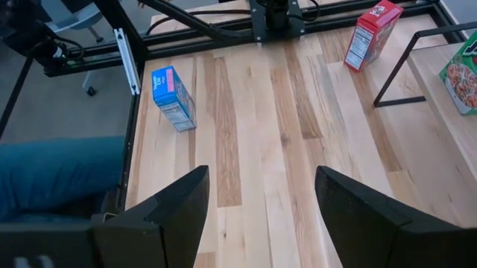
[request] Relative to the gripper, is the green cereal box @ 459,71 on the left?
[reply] nope
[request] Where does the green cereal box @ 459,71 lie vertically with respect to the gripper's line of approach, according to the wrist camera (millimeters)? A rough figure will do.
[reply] up 26 mm
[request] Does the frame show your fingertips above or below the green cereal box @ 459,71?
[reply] below
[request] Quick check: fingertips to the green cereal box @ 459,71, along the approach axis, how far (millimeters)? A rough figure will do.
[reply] 218 mm
